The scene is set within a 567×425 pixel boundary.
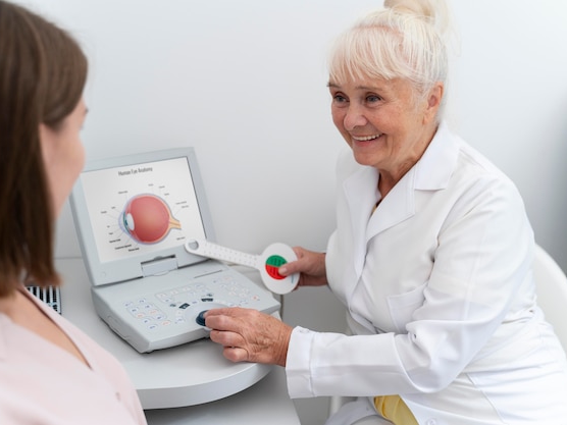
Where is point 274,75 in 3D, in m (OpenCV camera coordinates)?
(-0.02, -0.31, 1.60)

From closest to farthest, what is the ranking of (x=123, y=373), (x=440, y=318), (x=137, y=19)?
(x=123, y=373) → (x=440, y=318) → (x=137, y=19)

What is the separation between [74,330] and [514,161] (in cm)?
120

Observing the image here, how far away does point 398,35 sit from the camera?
1245 millimetres

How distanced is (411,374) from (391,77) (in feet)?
1.70

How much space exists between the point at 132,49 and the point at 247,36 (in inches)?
10.0

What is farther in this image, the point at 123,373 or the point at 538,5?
the point at 538,5

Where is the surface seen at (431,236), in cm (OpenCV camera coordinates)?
(27, 4, 126)

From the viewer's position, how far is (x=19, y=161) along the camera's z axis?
2.18 ft

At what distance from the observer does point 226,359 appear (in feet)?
3.98

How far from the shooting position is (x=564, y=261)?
1832mm

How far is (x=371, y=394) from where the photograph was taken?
4.13ft

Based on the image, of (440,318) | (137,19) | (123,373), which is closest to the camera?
(123,373)

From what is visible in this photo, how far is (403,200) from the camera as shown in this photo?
1317 mm

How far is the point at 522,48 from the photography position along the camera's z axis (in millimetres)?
1644

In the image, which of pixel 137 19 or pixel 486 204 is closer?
pixel 486 204

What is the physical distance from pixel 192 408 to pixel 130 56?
2.54 ft

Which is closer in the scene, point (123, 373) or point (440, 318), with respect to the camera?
point (123, 373)

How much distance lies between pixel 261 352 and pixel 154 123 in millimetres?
638

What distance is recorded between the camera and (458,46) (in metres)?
1.57

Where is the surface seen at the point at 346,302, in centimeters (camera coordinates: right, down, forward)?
(13, 18, 145)

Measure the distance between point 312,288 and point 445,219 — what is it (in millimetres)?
597

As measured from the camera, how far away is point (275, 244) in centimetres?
157
